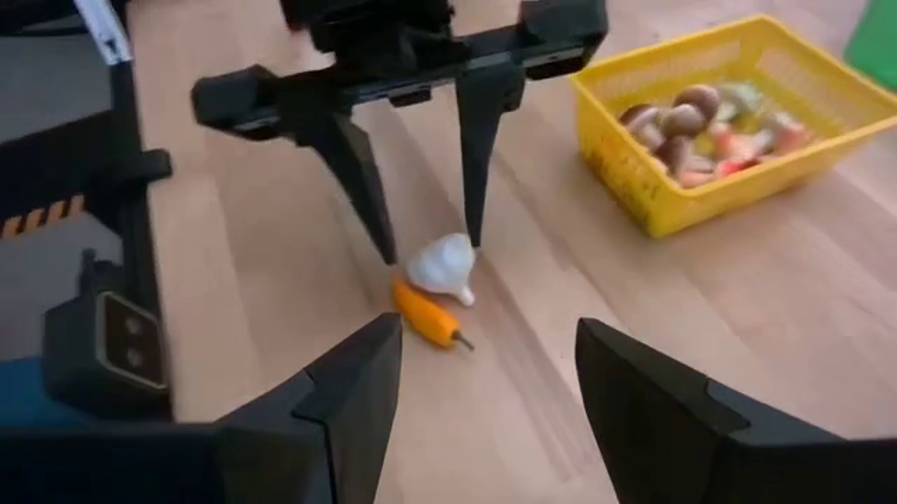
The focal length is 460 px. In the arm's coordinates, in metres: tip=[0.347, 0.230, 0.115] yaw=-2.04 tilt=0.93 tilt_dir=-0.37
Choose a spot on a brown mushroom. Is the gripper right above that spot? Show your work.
Brown mushroom: pixel (639, 116)
Going straight down, the gripper lands at: (505, 437)
Offset right in the image ≈ 0.097 m
Offset up in the image ≈ 0.191 m
Image right, in the arm's axes = (cos(yaw), sin(yaw)) = (cos(-2.04), sin(-2.04)) = (-0.452, -0.892)
Image up, in the arm's axes = (-sin(yaw), cos(yaw)) = (0.892, -0.452)
Move = offset right × image right + offset up × image up = 0.097 × (-0.452, -0.892) + 0.191 × (0.892, -0.452) = (0.127, -0.173) m
Goal = tip + move = (0.347, 0.230) + (0.127, -0.173) = (0.474, 0.057) m
Length of the move = √(0.127² + (-0.173)²) = 0.215 m
Lined up (within 0.02 m)? 0.215 ≥ 0.02, so no
